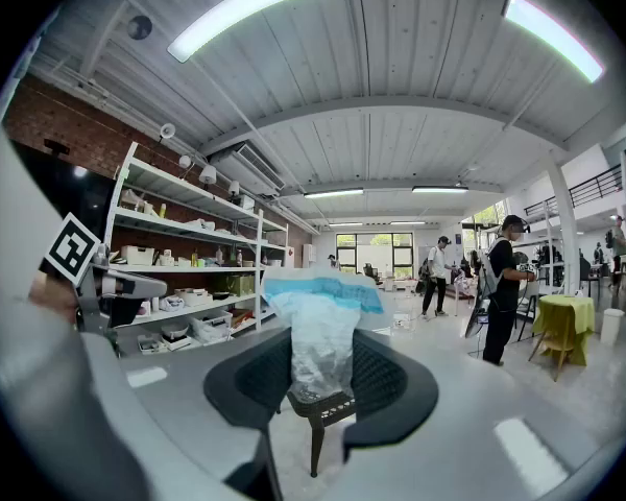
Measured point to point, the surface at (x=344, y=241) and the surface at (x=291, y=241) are 2.1m apart.
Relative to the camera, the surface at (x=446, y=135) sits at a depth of 1.5m.
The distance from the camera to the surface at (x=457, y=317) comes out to 2.3m.
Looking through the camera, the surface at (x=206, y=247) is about 2.2m away.
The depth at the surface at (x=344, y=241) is 6.1m.
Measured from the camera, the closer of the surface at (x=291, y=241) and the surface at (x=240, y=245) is the surface at (x=240, y=245).
